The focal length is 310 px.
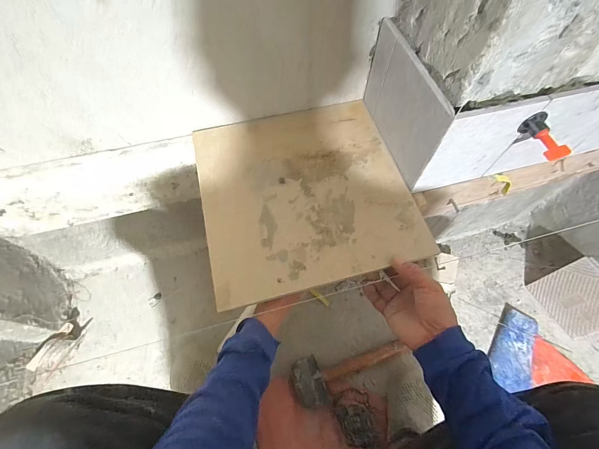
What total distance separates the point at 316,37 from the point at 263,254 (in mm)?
308

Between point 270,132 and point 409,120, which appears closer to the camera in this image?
point 409,120

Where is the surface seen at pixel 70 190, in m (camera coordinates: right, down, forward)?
(-0.396, -0.059, 0.527)

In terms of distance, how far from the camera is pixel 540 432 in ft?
0.93

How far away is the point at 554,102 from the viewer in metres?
0.35

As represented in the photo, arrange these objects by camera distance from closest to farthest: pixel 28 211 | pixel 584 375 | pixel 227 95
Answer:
pixel 227 95, pixel 28 211, pixel 584 375

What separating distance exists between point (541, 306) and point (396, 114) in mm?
657

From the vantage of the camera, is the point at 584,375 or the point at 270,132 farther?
the point at 584,375

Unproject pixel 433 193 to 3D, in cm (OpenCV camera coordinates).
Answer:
(20.9, -4.9, 47.8)

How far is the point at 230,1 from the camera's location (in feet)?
1.18

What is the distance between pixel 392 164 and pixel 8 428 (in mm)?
518

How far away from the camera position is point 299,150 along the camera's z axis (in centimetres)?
48.3

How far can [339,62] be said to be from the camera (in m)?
0.46

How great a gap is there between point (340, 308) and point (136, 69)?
24.81 inches

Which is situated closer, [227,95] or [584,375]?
[227,95]

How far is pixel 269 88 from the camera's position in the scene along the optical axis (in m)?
0.47

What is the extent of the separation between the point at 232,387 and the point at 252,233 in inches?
7.32

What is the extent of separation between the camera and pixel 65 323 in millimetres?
715

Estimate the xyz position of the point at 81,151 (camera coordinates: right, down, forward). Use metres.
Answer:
(-0.346, -0.116, 0.486)

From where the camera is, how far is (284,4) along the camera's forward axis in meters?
0.38

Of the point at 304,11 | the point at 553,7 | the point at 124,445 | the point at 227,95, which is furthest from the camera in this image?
the point at 227,95

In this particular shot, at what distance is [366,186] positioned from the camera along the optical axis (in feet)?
1.48

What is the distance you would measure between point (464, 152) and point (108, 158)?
0.53 metres
